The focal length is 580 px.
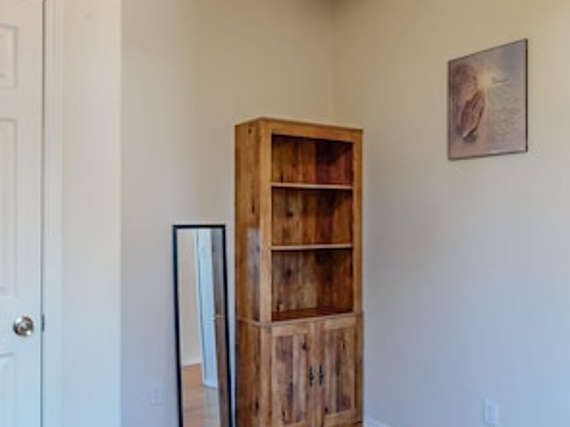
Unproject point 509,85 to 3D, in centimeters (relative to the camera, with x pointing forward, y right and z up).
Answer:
(272, 111, 63)

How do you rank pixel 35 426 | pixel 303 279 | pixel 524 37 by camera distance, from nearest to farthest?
pixel 35 426, pixel 524 37, pixel 303 279

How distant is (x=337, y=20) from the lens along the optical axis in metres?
4.01

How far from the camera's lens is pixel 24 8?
2.16m

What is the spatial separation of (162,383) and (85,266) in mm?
1378

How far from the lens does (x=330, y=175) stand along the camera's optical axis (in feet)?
12.6

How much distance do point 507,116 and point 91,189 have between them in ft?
6.26

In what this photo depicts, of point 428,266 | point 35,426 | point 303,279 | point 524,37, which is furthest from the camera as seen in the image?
point 303,279

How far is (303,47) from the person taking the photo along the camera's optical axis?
393cm

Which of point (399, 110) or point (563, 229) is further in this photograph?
point (399, 110)

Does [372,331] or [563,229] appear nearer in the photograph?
[563,229]

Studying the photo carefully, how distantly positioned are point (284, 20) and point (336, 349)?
217 cm

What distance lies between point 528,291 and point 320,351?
4.48ft

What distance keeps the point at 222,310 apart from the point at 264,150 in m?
1.01

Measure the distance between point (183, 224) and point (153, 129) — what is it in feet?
1.87

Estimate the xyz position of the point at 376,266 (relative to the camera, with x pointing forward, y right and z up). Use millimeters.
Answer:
(3623, 593, -337)

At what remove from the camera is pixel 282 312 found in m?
3.67

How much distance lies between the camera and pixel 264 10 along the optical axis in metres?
3.78

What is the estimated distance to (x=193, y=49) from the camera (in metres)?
3.53

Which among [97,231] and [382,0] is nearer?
[97,231]

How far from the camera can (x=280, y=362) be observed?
337 cm

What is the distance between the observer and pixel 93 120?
2.29 metres

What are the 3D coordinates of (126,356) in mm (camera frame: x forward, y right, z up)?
(3295, -852, -788)
